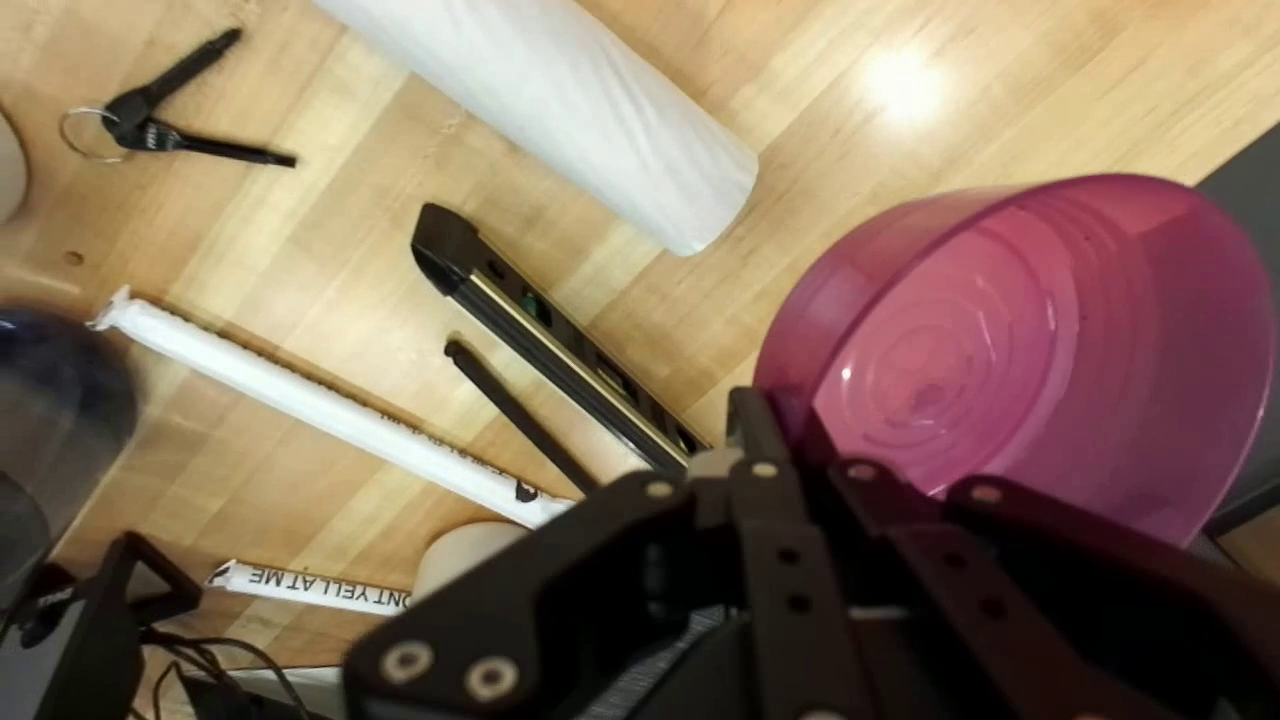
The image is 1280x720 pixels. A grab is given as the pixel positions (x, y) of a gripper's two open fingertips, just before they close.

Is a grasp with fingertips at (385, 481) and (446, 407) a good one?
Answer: Yes

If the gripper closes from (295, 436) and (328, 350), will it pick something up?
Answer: Yes

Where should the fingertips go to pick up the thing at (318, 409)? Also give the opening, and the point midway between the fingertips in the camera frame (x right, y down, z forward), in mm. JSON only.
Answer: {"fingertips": [[326, 447], [393, 390]], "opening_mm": 55, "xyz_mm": [-147, 31, 383]}

